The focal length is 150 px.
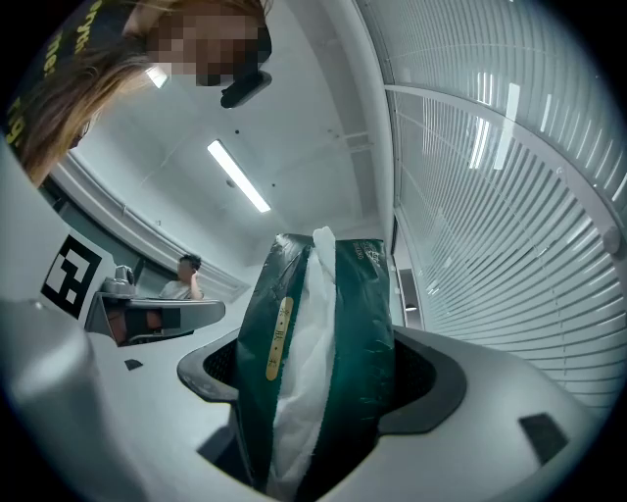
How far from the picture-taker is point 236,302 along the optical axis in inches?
110.46

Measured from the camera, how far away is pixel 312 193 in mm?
2576

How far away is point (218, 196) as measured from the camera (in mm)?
2453

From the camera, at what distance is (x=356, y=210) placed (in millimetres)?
2826

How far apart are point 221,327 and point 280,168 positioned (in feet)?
10.31

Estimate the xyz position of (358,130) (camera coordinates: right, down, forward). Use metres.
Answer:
(0.583, -1.586, 1.635)

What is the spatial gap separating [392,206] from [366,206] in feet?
4.56

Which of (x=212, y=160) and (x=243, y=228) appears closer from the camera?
(x=212, y=160)

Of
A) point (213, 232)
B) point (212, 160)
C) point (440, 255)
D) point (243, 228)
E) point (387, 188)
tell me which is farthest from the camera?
point (243, 228)

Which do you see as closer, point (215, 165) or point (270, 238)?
point (215, 165)

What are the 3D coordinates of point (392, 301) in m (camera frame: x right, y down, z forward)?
(0.992, 0.670, 1.707)

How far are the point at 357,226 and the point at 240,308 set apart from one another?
2829 millimetres

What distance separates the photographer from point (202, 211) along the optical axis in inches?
90.52

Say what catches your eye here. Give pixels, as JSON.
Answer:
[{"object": "thin yellow strip", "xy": [278, 337]}]

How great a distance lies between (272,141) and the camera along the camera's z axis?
1.79m

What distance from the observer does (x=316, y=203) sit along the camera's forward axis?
9.080 feet

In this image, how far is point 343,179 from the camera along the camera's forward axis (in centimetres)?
230.2

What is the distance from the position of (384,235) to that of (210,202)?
3.27m
